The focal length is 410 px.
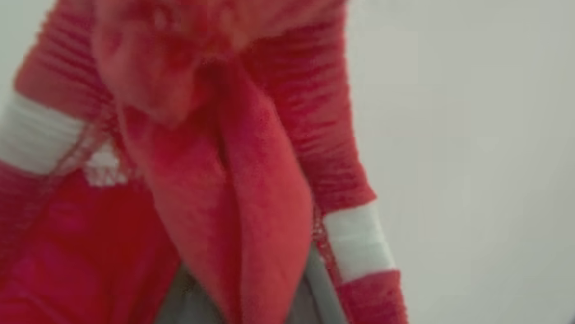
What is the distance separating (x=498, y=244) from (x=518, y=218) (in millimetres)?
44

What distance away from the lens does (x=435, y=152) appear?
469 mm

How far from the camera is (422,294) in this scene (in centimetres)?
53.7

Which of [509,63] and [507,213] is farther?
[507,213]

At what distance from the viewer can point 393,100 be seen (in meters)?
0.408

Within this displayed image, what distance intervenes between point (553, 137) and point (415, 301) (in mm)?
268

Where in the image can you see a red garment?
(194, 67)

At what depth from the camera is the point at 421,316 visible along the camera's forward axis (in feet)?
1.809

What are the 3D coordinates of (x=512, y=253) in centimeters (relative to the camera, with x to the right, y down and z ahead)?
(31.1, 12.7, 58.1)

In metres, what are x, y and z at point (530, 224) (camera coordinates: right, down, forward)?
(0.331, 0.085, 0.570)

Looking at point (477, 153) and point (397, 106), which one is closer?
point (397, 106)

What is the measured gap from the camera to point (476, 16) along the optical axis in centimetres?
38.3

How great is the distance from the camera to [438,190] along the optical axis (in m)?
0.492

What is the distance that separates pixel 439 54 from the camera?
402 millimetres

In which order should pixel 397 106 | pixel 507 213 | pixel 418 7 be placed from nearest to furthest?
pixel 418 7 → pixel 397 106 → pixel 507 213

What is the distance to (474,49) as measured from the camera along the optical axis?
1.358ft

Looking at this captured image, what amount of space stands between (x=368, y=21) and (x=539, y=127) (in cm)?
29.4

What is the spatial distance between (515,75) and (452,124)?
0.085 meters
